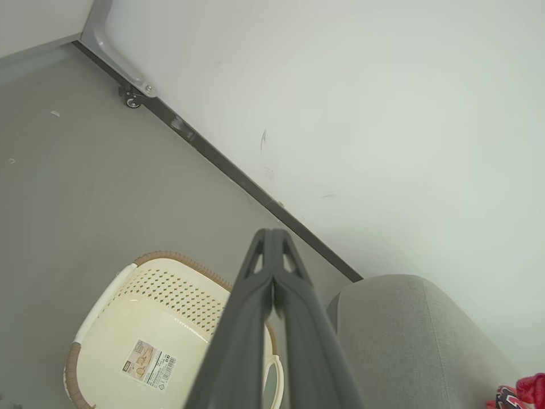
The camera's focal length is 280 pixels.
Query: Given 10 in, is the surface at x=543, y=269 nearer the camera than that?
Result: No.
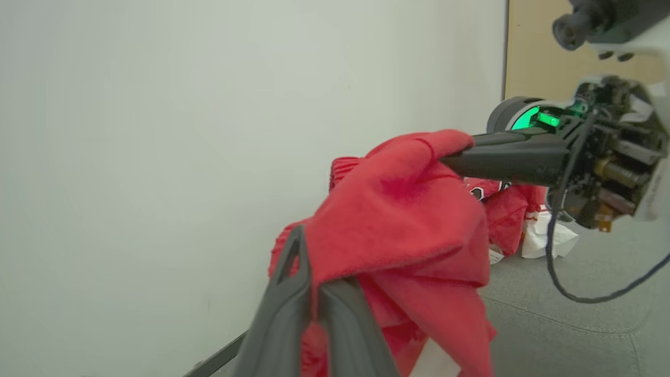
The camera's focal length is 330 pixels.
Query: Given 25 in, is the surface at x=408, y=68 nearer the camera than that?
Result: No.
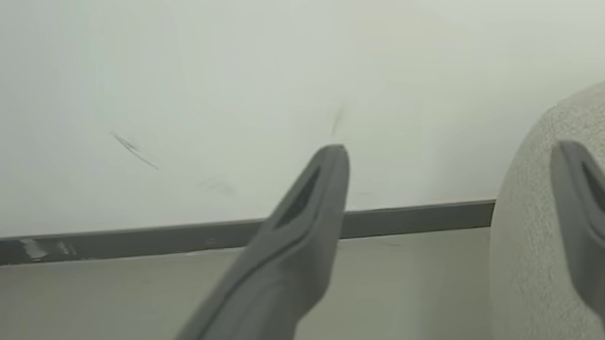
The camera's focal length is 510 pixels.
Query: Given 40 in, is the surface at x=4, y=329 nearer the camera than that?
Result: Yes.
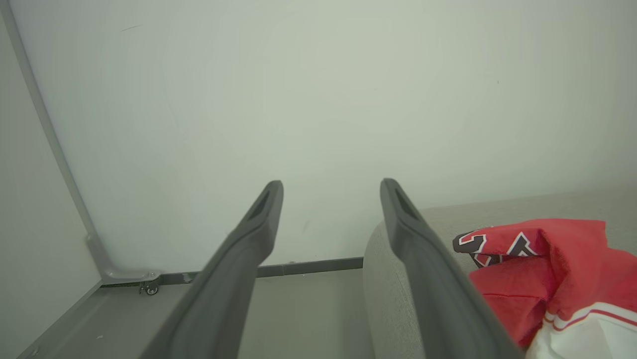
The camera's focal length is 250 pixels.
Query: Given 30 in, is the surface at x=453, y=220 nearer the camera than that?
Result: Yes.
